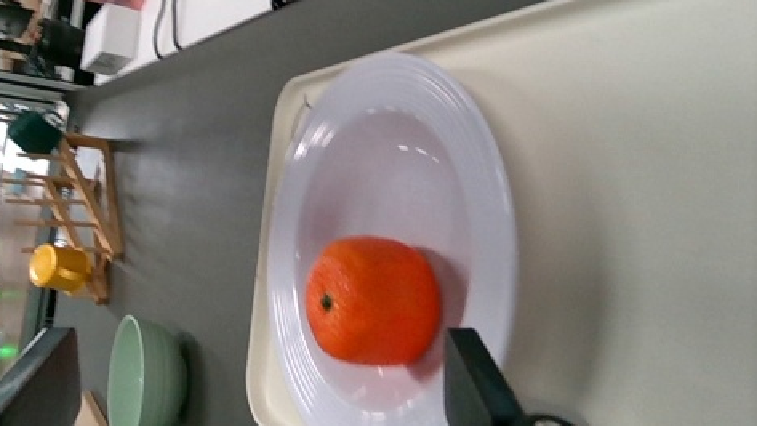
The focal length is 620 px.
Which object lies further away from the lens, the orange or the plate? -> The plate.
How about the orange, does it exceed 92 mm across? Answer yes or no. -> No.
